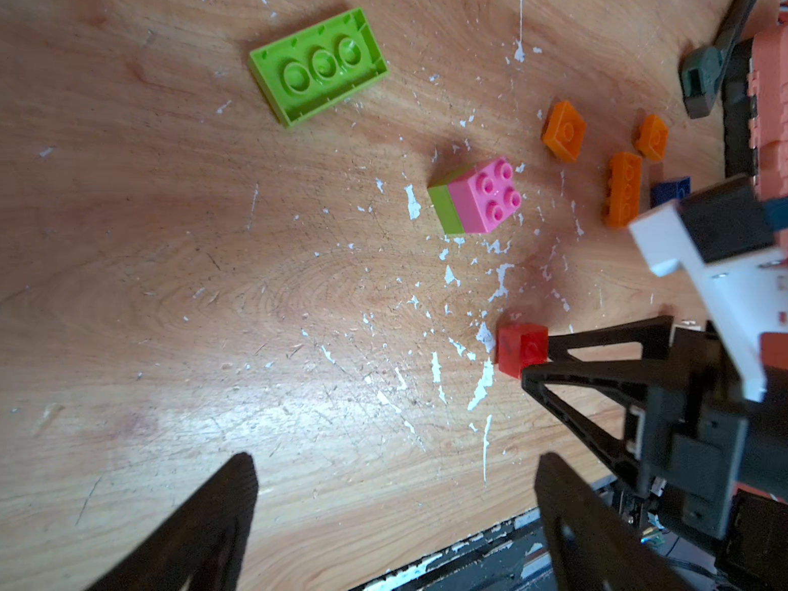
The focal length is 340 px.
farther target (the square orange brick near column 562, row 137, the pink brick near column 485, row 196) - the square orange brick
